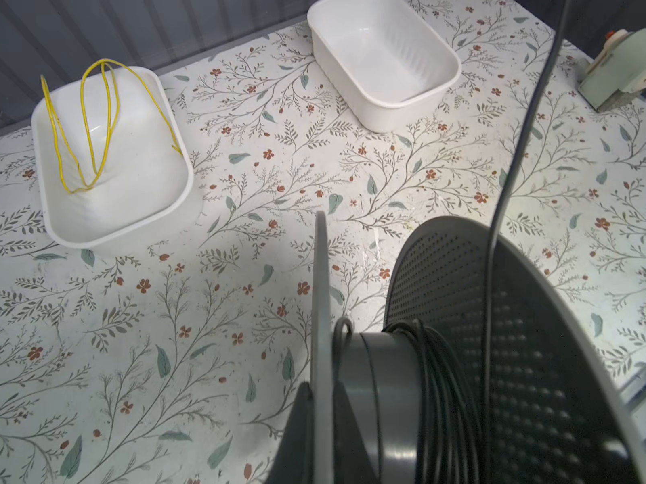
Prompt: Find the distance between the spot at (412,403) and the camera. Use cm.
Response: around 10.9 cm

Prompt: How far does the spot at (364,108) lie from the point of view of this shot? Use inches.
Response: around 15.4 in

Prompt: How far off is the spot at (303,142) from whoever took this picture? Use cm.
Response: around 41.9 cm

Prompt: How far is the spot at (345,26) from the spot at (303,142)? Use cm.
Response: around 24.0 cm

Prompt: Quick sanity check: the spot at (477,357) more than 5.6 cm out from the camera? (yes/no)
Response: yes

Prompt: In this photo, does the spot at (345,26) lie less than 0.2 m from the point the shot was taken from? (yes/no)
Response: no

